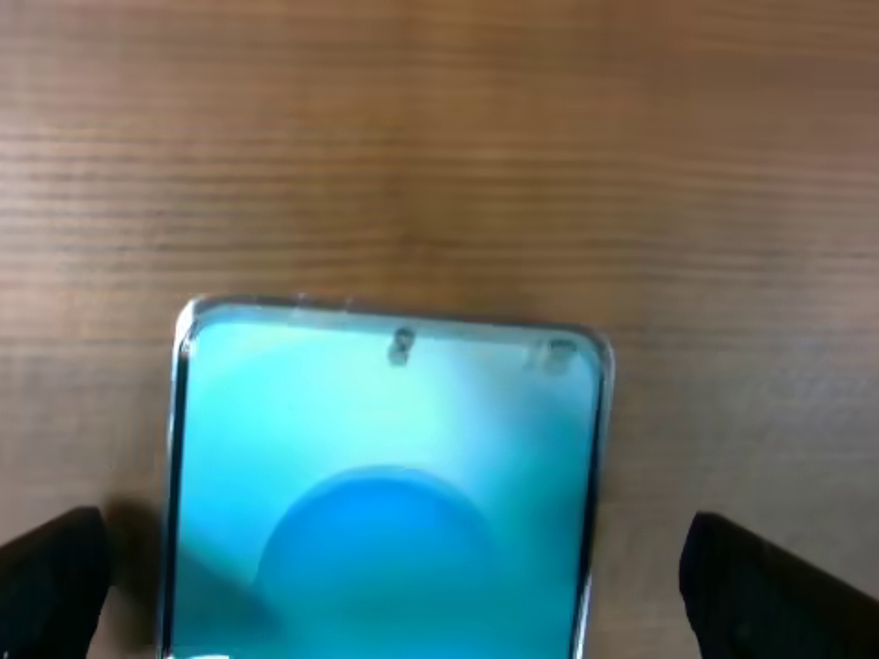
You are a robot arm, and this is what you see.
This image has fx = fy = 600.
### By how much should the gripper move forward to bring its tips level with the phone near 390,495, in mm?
Roughly 7 millimeters.

